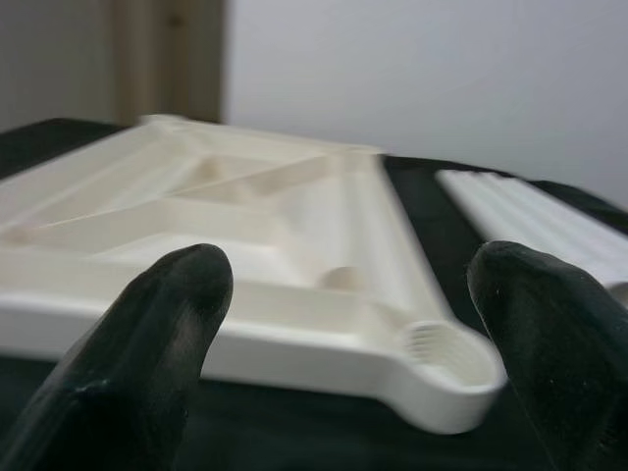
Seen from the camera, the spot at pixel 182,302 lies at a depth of 7.3 cm.
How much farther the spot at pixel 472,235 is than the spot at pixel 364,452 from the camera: 27.9 cm.
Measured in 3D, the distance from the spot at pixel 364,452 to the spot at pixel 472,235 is 33.1 cm.
